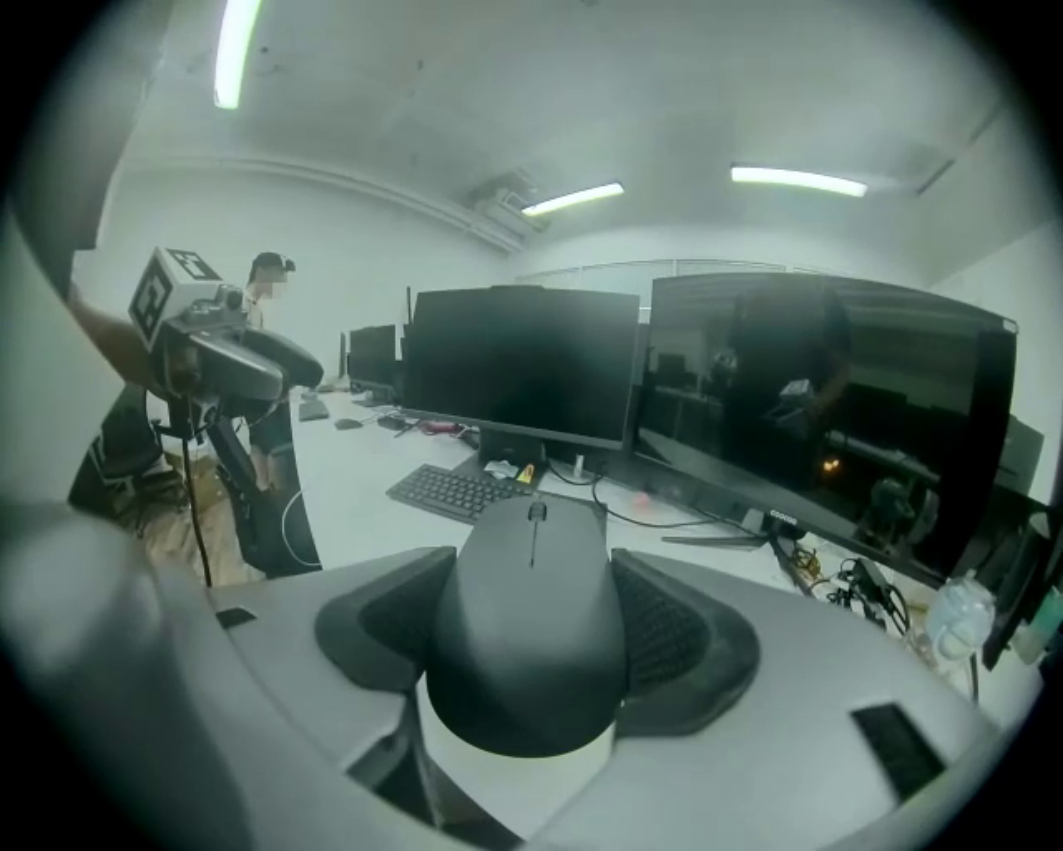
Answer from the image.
The width across the monitors at 519,364 works out to 332 mm.
In the depth comparison of the monitors at 519,364 and the computer mouse at 529,620, the closer one is the computer mouse.
